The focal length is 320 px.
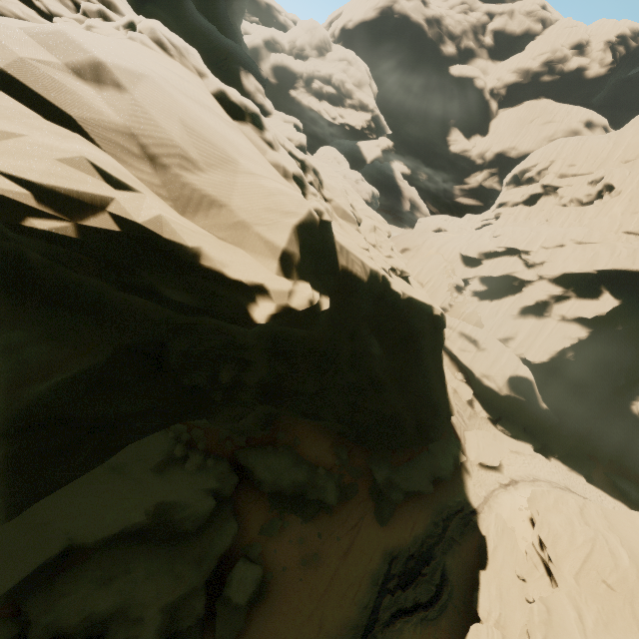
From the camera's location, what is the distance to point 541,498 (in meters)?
20.7

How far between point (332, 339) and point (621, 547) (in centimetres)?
1843

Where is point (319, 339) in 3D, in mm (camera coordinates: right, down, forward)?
(-19, 778, 12141)

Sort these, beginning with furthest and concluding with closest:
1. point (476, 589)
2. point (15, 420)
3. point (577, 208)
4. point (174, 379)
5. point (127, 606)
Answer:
point (577, 208) > point (476, 589) > point (127, 606) > point (174, 379) > point (15, 420)

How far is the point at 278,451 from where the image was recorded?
17.7 metres

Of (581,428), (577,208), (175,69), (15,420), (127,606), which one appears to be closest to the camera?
(15,420)

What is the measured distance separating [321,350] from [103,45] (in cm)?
1018

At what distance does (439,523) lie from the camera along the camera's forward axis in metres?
19.9

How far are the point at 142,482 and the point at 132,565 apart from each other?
3099 millimetres

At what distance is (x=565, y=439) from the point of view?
3094 cm

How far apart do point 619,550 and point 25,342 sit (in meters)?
25.0

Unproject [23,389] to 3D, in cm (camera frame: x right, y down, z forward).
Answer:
(-444, 106, 479)

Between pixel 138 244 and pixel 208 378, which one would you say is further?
pixel 208 378

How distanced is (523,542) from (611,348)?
64.5ft

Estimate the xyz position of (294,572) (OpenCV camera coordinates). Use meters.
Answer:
(-1.24, 12.29, 15.51)

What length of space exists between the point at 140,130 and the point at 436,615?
23235 millimetres

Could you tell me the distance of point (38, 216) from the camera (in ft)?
12.6

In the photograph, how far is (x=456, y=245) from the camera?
142 ft

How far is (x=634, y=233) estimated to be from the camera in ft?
108

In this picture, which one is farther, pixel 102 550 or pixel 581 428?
pixel 581 428

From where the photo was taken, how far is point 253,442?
17469 millimetres

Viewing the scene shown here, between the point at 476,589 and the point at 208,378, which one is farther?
the point at 476,589

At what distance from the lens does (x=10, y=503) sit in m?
4.44
